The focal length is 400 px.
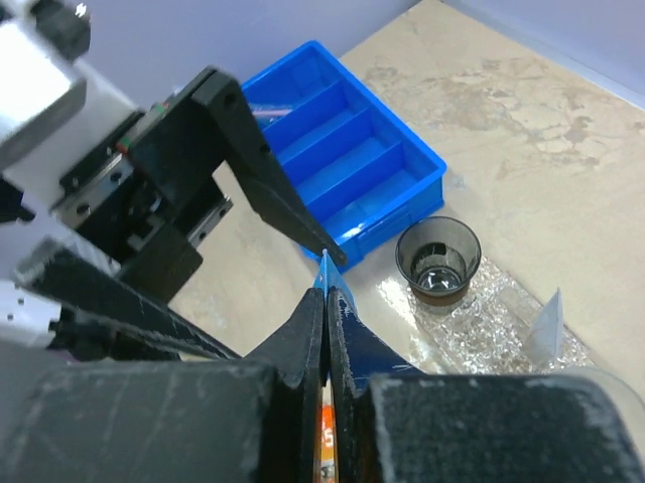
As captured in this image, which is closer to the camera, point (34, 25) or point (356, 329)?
point (356, 329)

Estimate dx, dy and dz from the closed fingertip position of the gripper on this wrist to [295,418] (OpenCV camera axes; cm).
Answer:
(-0.3, 0.3, -10.0)

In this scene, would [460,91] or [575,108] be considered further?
[460,91]

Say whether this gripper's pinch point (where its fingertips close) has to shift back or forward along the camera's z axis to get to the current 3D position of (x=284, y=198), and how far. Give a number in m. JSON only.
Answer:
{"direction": "forward", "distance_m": 0.064}

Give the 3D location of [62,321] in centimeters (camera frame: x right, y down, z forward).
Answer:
(-23.6, 6.5, 34.5)

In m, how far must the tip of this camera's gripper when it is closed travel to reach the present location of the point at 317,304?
0.027

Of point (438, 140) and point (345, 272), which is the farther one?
point (438, 140)

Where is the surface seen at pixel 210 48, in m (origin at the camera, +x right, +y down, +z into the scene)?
(-0.193, -0.319, 0.630)

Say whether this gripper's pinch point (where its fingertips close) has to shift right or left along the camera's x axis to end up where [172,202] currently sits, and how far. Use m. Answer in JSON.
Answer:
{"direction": "left", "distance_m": 0.080}

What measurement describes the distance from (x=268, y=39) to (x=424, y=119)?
303 mm

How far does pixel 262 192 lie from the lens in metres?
0.215

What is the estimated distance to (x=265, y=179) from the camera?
207 millimetres

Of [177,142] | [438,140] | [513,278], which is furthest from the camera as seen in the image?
[438,140]

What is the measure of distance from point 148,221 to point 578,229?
479mm

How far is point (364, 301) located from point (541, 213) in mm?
250

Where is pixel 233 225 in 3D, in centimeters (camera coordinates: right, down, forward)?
(-15.3, -3.4, 62.4)

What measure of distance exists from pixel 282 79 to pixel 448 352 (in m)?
0.494

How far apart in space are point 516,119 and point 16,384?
846 millimetres

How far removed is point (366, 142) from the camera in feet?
2.017

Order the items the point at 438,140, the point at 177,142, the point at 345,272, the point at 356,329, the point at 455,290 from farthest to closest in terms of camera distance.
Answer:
the point at 438,140 > the point at 345,272 > the point at 455,290 > the point at 177,142 > the point at 356,329

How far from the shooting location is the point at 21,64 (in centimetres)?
12.1

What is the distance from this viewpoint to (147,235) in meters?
0.206

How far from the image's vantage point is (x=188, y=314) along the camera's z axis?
574 millimetres

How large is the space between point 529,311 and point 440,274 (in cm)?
10.8

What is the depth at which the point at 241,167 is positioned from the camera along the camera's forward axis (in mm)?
205

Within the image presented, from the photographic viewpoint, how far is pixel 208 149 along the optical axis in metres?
0.206

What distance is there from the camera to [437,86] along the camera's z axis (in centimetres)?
63.4
